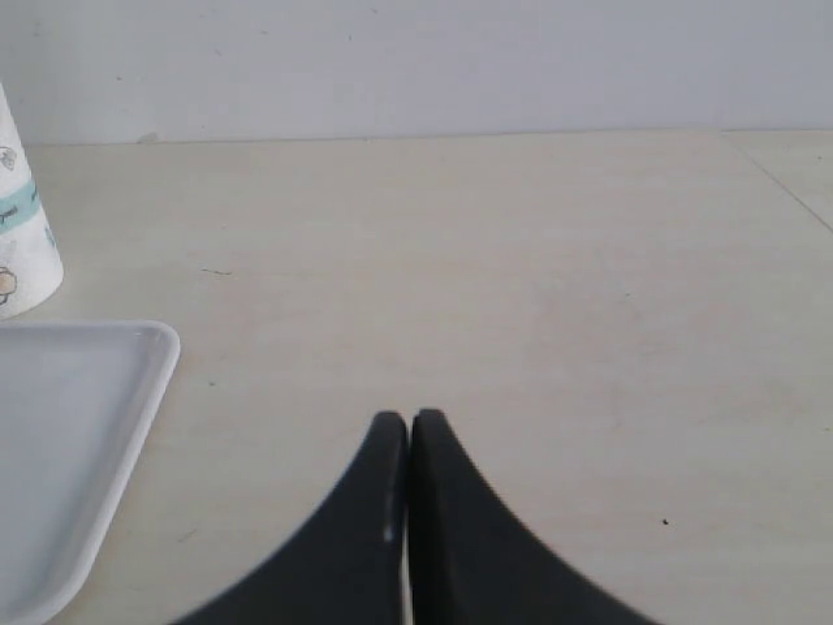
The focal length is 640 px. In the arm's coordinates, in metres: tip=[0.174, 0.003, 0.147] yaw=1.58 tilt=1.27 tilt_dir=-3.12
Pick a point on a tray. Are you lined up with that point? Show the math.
Tray: pixel (78, 444)
Spot straight below the gripper: below the picture
Gap right in the picture ≈ -0.173 m
Gap up in the picture ≈ 0.137 m
Picture right, in the arm's axes = (cos(yaw), sin(yaw)) = (cos(1.58), sin(1.58)) = (-0.009, 1.000)
Picture up, in the arm's axes = (-sin(yaw), cos(yaw)) = (-1.000, -0.009)
Move = gap right × picture right + gap up × picture up = -0.173 × (-0.009, 1.000) + 0.137 × (-1.000, -0.009) = (-0.135, -0.174) m
Goal = tip + move = (0.174, 0.003) + (-0.135, -0.174) = (0.039, -0.171) m
Length of the move = √((-0.135)² + (-0.174)²) = 0.220 m
Lined up (within 0.02 m)? 0.220 ≥ 0.02, so no
